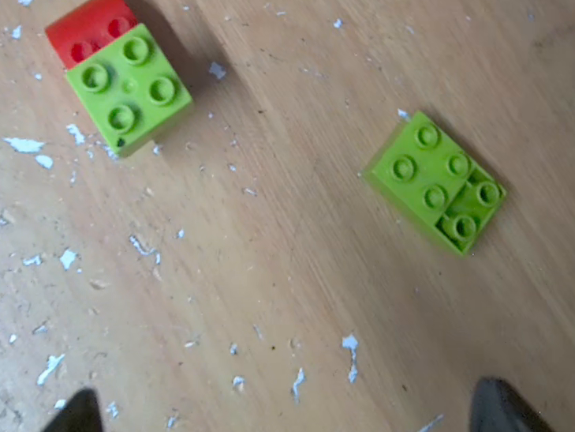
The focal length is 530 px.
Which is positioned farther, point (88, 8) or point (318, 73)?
point (318, 73)

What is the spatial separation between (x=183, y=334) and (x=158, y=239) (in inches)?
1.40

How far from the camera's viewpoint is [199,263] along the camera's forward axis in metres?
0.220

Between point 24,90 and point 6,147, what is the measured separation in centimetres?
2.2

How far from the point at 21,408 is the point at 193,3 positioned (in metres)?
0.162

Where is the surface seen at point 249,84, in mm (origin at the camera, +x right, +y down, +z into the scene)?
(-16, -54, 222)

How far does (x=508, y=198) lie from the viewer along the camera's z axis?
0.780 feet

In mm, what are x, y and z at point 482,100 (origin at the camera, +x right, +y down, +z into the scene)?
(88, -50, 236)

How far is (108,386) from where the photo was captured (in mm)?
215

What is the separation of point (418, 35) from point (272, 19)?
6.7 cm

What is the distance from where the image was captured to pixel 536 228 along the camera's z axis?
240mm

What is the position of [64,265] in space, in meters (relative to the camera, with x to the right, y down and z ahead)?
(-0.087, 0.016, 0.212)

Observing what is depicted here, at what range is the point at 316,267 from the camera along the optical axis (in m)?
0.226

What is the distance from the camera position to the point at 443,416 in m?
0.233

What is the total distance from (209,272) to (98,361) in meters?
0.052

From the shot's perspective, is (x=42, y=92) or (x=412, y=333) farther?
(x=412, y=333)

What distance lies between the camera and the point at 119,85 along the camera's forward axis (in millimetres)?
177

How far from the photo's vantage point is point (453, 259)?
0.768 feet

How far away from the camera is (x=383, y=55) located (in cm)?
23.0

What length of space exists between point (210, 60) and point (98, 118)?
6.2 centimetres
